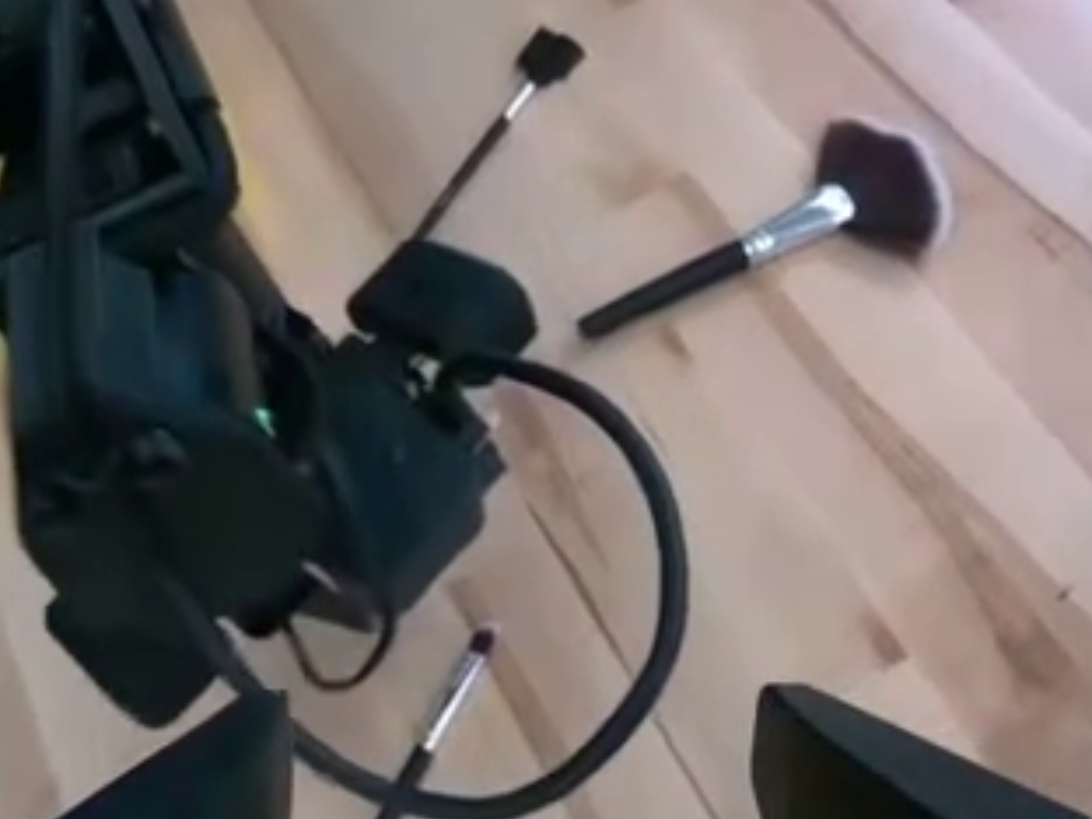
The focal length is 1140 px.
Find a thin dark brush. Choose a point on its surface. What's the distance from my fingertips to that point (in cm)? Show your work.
Where the fingertips would meet: at (549, 754), depth ≈ 10.9 cm
Thin dark brush: at (880, 162), depth ≈ 45.3 cm
Forward = object depth - fingertip depth = 45.3 - 10.9 = 34.4 cm
Right of the fingertips ≈ 16.6 cm
Down from the fingertips ≈ -17.7 cm
Straight-line distance = sqrt(forward^2 + right^2 + down^2) = sqrt(34.4^2 + 16.6^2 + (-17.7)^2) = 42.1 cm
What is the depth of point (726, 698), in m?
0.41
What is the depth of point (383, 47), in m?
0.55
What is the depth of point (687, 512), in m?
0.43
